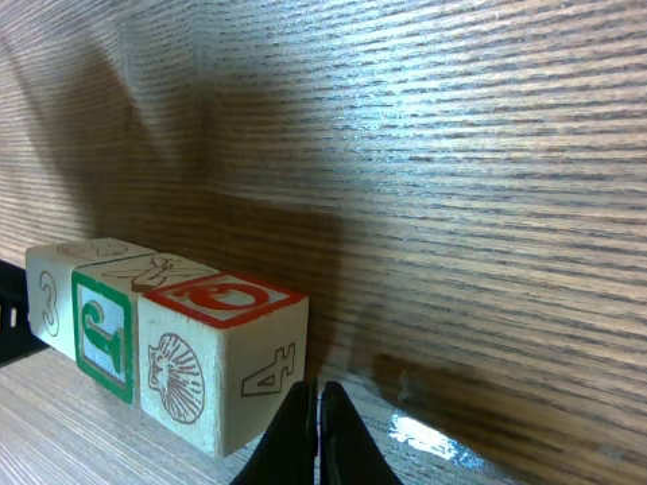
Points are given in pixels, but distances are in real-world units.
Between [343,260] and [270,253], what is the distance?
23mm

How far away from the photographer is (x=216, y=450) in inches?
3.57

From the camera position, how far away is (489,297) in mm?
86

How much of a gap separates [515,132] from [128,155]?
0.123 meters

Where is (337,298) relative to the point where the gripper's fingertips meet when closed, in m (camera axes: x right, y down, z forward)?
(0.005, -0.021, 0.012)

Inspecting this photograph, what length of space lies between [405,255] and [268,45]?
0.203 ft

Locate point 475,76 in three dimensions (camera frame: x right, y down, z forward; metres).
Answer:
(0.028, -0.031, 0.081)

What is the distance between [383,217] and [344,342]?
1.30 inches

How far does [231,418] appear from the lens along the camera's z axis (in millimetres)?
91

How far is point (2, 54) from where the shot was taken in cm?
19.5

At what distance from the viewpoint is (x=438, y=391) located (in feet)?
0.311

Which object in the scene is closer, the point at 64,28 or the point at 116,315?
the point at 116,315

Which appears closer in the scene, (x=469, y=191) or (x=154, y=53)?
(x=469, y=191)

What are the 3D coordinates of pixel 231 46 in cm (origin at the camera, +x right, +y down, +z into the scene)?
(-2.4, -5.2, 11.5)

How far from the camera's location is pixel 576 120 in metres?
0.073

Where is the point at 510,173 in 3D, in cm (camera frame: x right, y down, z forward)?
(3.4, -1.3, 8.0)

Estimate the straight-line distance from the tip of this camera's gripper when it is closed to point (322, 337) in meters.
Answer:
0.019

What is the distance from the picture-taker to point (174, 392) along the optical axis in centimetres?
9.5

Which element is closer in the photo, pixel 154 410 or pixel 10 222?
pixel 154 410

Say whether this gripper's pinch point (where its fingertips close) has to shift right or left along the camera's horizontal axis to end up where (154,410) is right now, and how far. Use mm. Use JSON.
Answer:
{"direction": "left", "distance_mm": 38}

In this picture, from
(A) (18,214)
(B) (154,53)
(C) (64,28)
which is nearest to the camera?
(B) (154,53)

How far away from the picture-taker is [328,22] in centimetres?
9.7

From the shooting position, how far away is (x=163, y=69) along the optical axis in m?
0.132

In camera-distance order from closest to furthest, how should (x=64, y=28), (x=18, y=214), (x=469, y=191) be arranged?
(x=469, y=191)
(x=64, y=28)
(x=18, y=214)

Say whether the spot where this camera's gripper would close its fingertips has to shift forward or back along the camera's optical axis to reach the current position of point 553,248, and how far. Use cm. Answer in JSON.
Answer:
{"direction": "back", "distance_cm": 1.7}

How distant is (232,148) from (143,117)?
0.137 feet
